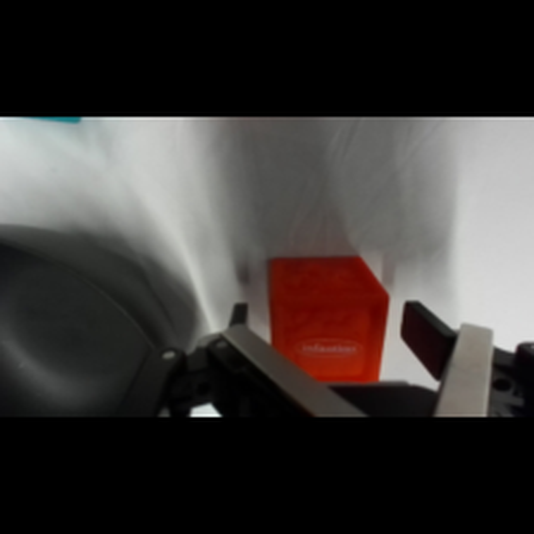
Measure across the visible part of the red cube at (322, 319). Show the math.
Real size ≈ 5.6 cm
Opposite edges: (270, 319), (385, 319)
Size in the image = 385 - 270 = 115 px
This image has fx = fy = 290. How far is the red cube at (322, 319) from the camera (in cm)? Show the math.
Depth = focal length * real size / size in the image = 290 * 5.6 / 115 = 14.1 cm
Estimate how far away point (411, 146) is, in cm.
15.4
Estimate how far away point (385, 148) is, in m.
0.15
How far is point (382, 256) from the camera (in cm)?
17.6
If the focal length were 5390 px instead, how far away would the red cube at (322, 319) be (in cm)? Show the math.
Depth = focal length * real size / size in the image = 5390 * 5.6 / 115 = 262.5 cm
